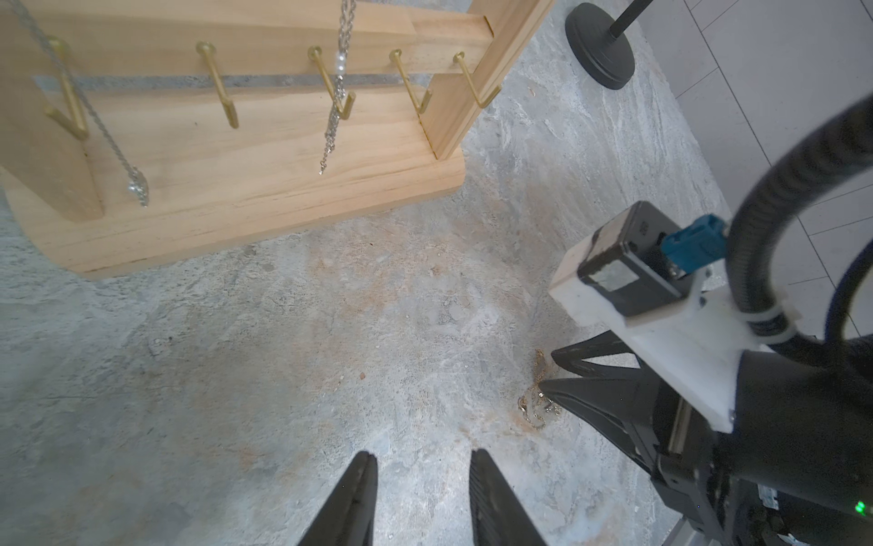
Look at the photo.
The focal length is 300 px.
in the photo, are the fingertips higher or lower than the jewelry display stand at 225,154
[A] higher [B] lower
B
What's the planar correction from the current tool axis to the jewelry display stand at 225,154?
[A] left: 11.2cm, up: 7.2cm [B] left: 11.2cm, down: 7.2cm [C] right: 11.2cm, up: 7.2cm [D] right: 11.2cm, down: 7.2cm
A
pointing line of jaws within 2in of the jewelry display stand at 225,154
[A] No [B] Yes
A
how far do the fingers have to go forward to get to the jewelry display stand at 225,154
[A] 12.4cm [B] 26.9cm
A
